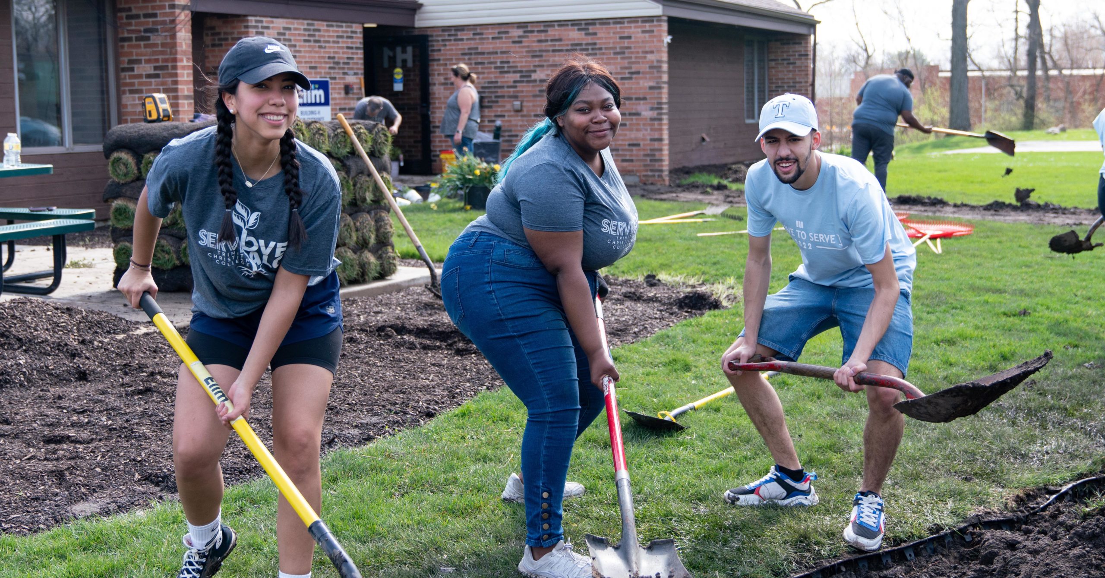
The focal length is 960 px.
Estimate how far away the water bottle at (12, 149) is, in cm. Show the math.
Edge pixels: (12, 132), (11, 166)
True size ~ 31.6 cm
Size in the image = sqrt((12 - 11)**2 + (166 - 132)**2) = 34 px
Depth = focal length * true size / size in the image = 960 * 31.6 / 34 = 892.2 cm
